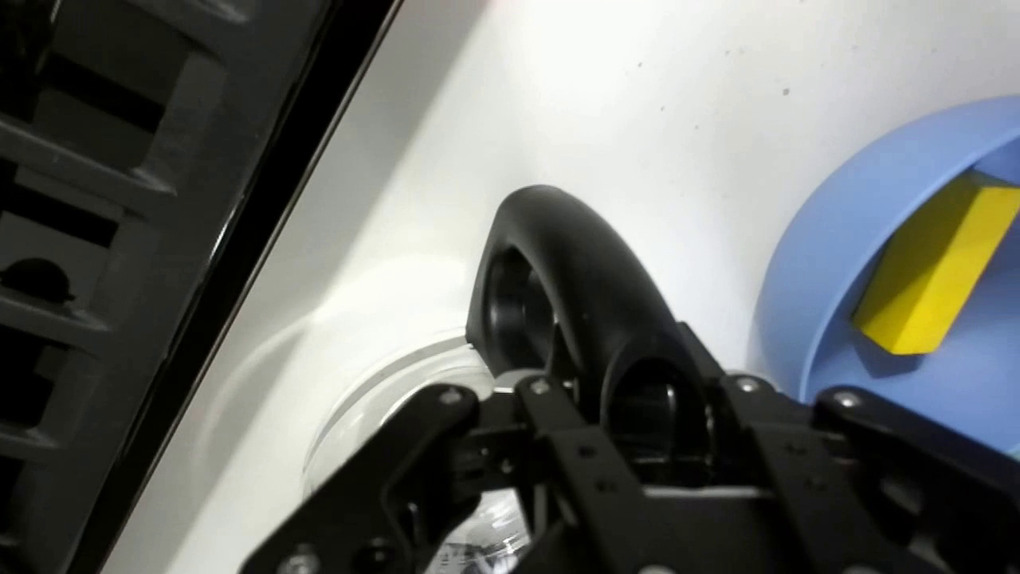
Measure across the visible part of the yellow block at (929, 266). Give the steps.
True size: about 8.3 cm
Endpoints: (881, 348), (984, 174)
Size in the image = sqrt((984 - 881)^2 + (348 - 174)^2) = 202 px
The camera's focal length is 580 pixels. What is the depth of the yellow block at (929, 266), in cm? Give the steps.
Distance from the camera = focal length * true size / size in the image = 580 * 8.3 / 202 = 23.8 cm
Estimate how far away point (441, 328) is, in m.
0.242
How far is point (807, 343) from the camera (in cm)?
20.0
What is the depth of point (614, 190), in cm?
22.7
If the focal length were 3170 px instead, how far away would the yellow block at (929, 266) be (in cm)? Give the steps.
Distance from the camera = focal length * true size / size in the image = 3170 * 8.3 / 202 = 130.3 cm
